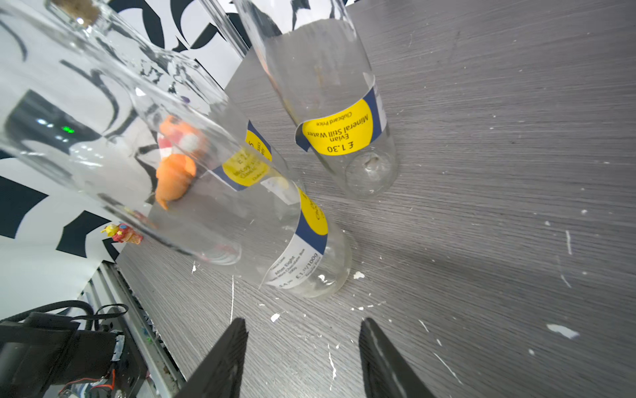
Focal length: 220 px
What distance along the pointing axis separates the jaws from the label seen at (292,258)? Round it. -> 5 centimeters from the fingertips.
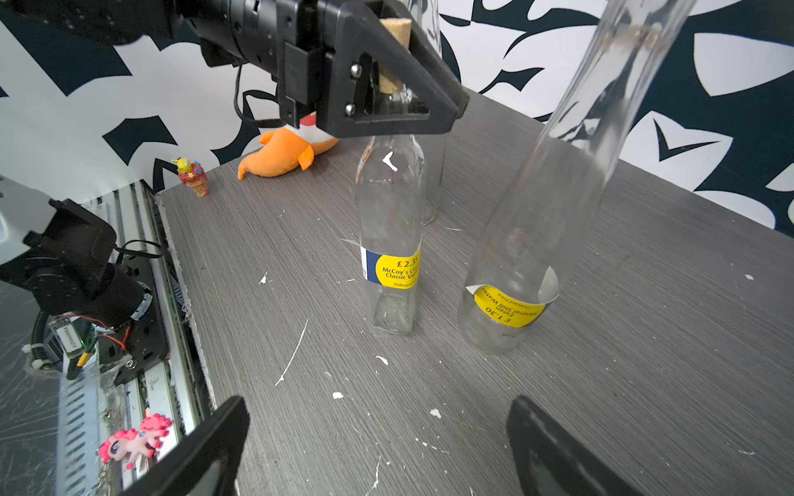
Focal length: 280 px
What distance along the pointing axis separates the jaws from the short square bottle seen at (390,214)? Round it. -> 13 centimeters from the fingertips.
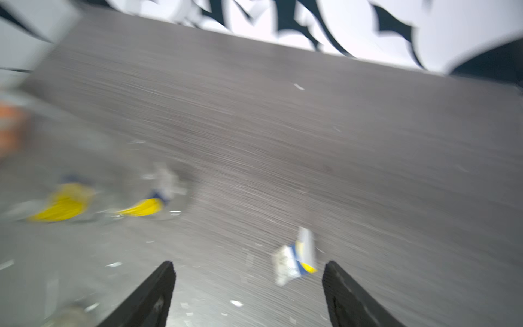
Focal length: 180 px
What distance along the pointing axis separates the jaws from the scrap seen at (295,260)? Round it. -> 12 centimeters from the fingertips.
